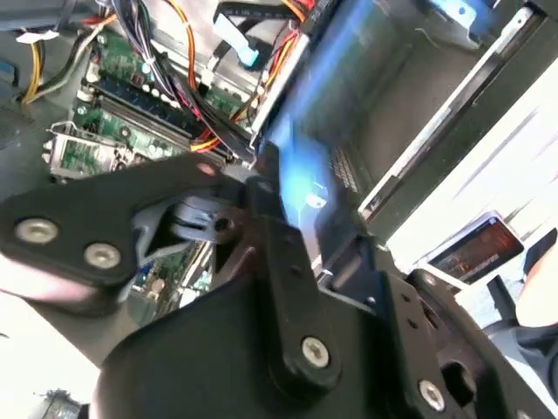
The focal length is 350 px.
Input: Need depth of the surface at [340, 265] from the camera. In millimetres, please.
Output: 121 millimetres
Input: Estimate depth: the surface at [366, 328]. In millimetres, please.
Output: 83 millimetres
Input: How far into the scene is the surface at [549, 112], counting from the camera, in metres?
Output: 0.345 metres
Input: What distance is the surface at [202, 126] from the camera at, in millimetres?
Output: 325 millimetres
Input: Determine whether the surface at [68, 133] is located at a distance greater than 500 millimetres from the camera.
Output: no
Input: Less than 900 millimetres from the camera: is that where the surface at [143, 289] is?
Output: yes
